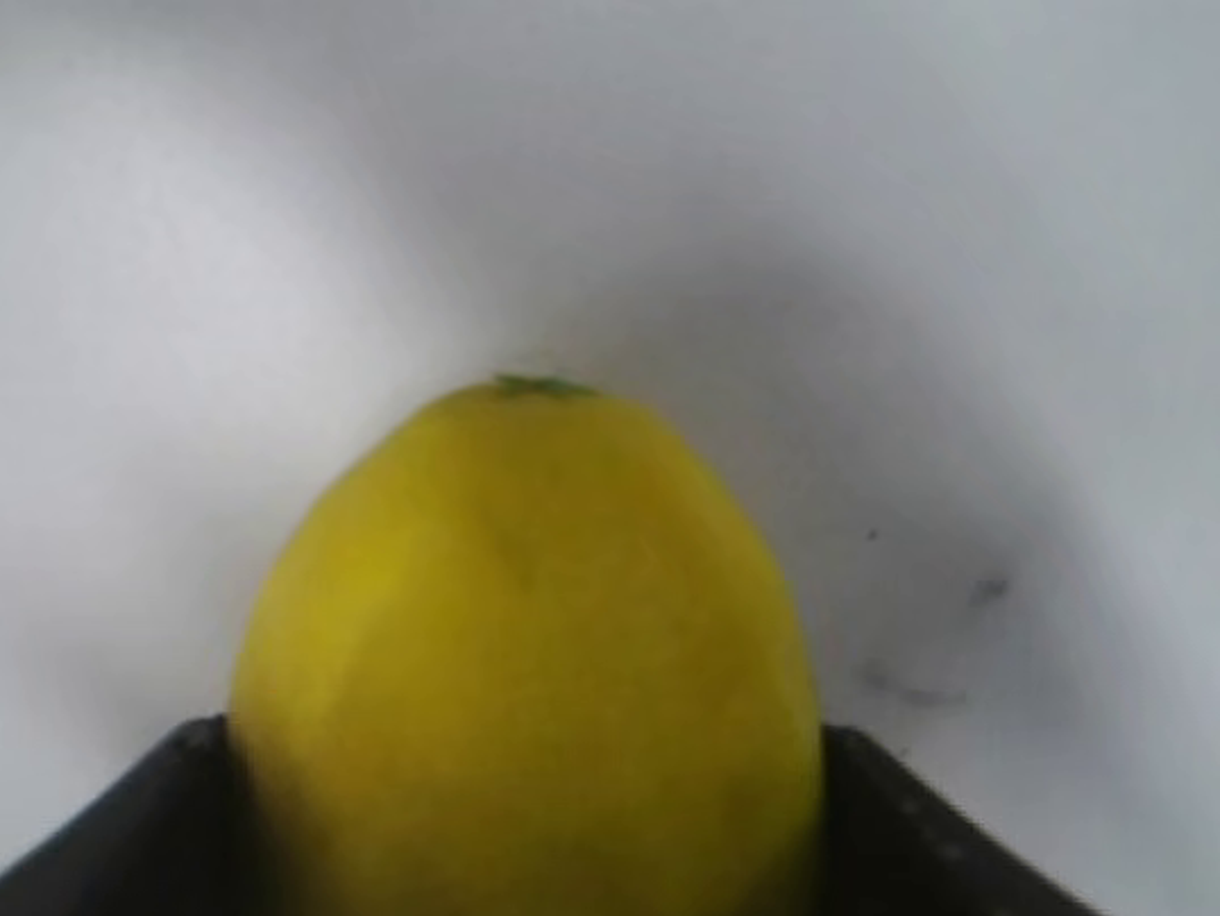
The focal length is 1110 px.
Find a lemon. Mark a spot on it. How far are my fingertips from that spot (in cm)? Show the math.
Where the fingertips would meet: at (515, 800), depth ≈ 12.0 cm
Lemon: at (527, 742), depth ≈ 9.1 cm
Ahead = object depth − fingertip depth = 9.1 − 12.0 = -2.9 cm
Right of the fingertips ≈ 0.0 cm
Down from the fingertips ≈ -1.2 cm
Distance = √(ahead² + right² + down²) = √((-2.9)² + 0.0² + (-1.2)²) = 3.1 cm
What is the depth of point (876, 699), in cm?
14.7
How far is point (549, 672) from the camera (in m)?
0.092
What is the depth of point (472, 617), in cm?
9.4
